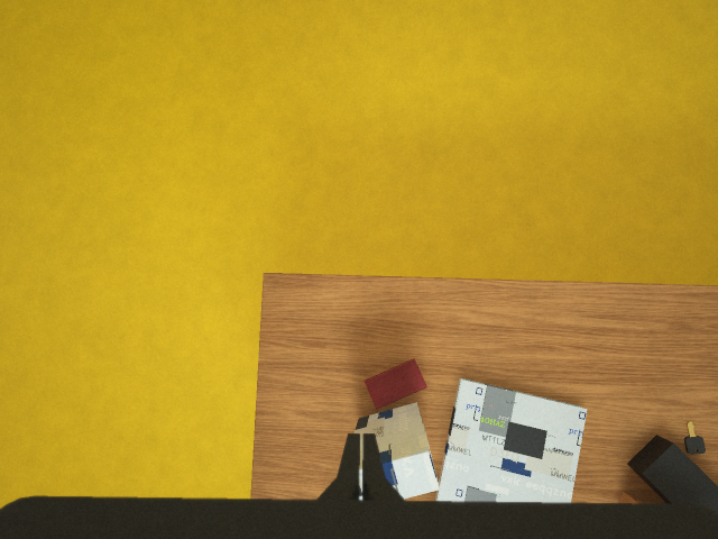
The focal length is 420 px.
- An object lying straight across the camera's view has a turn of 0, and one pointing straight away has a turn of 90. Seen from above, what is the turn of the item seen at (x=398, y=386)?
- 24 deg
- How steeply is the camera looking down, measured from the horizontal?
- 83 deg
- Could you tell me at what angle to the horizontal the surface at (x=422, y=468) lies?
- 0 deg
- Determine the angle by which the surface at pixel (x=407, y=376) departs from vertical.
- 90 deg
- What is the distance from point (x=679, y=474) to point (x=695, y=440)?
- 6 centimeters
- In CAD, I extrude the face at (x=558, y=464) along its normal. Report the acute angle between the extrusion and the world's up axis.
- 0 deg
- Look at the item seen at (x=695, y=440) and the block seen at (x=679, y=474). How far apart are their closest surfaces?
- 1 centimeter
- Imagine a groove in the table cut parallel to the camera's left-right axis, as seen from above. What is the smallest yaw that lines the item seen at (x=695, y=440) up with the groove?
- 82 deg
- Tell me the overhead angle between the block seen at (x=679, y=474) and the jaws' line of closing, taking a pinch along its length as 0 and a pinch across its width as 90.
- 46 deg
